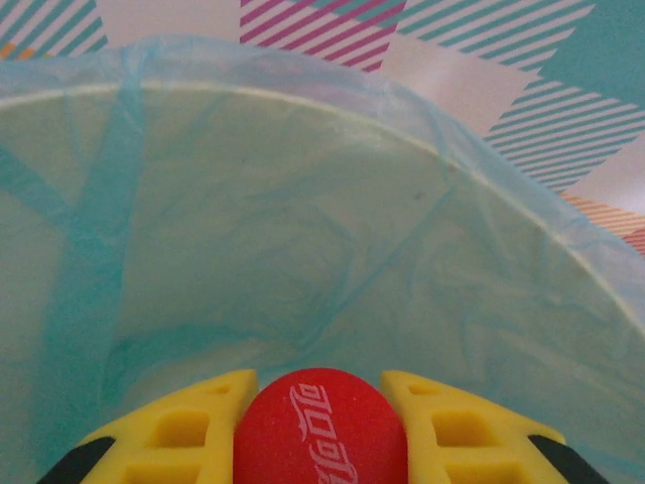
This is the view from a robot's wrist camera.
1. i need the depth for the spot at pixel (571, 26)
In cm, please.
Maybe 20.2 cm.
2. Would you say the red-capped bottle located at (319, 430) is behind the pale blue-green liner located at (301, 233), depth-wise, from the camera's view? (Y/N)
N
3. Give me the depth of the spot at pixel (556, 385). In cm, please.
That's 13.6 cm.
